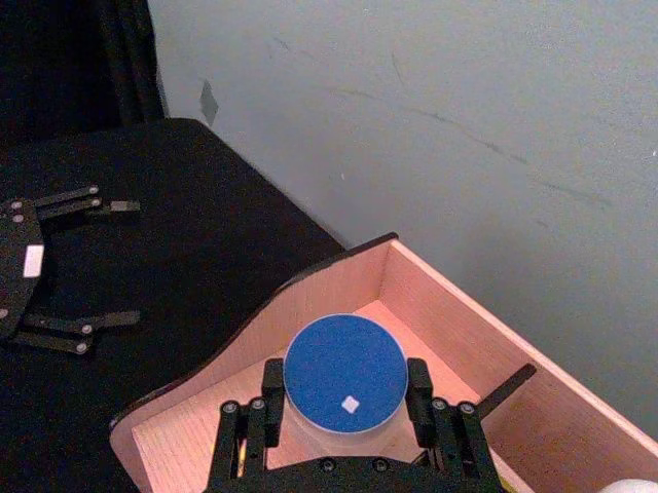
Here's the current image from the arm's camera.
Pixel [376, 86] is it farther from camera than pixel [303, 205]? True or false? False.
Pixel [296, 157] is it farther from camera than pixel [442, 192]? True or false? True.
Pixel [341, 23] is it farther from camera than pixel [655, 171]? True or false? True.
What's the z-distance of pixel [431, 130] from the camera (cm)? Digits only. 31.6
